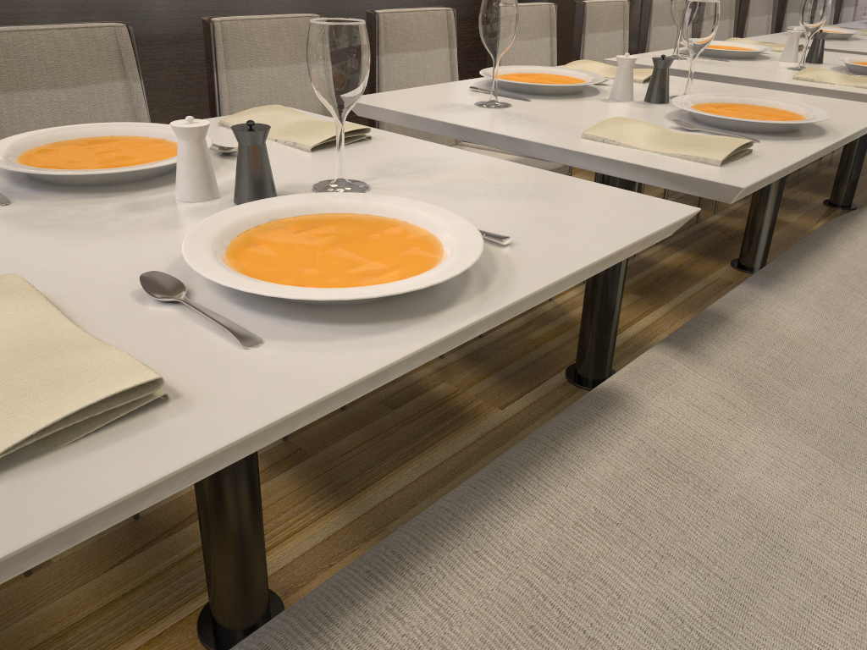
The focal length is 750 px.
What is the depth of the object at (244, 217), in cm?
82.2
